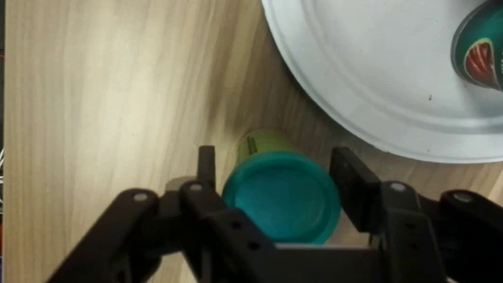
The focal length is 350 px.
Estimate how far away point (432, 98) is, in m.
0.182
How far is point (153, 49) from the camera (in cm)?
18.5
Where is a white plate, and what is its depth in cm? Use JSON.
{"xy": [367, 4], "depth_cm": 17.2}
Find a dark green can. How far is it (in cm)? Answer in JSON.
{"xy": [484, 37], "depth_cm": 15.6}
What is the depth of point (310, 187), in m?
0.152
